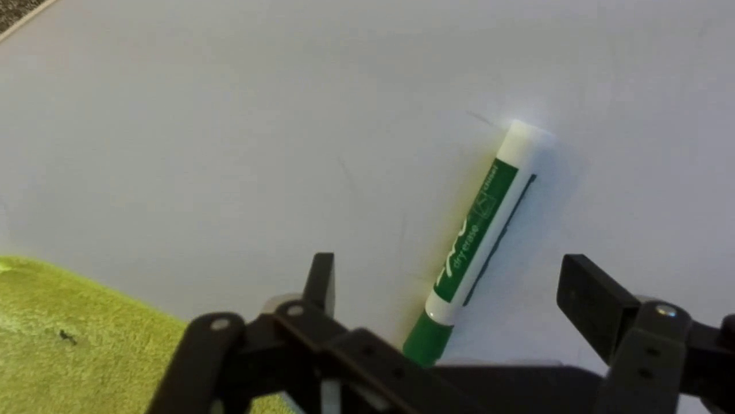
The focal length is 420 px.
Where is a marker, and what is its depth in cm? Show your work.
Position in the image: (476, 230)
Opposite edges: (456, 235), (493, 253)
Size in pixels = √((493 − 456)² + (253 − 235)²) = 41 px
Actual size ≈ 1.7 cm
Depth = focal length × actual size ÷ size in pixels = 420 × 1.7 ÷ 41 = 17.4 cm
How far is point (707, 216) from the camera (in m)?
0.187
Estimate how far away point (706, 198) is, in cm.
18.4
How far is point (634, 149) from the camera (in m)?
0.178
